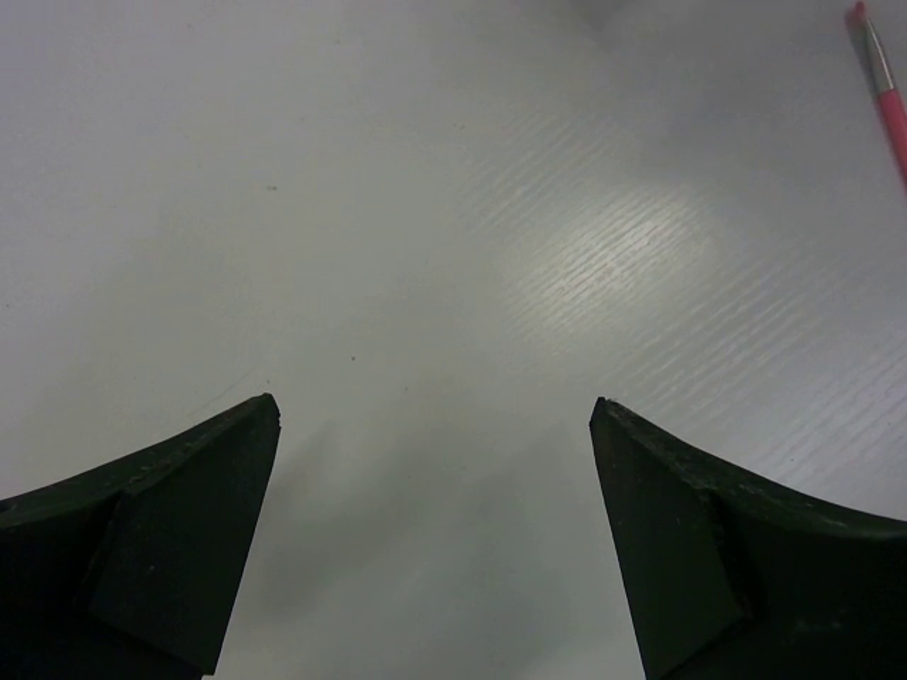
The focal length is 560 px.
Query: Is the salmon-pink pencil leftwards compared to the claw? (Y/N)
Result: N
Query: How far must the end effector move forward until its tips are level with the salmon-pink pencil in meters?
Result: 0.140
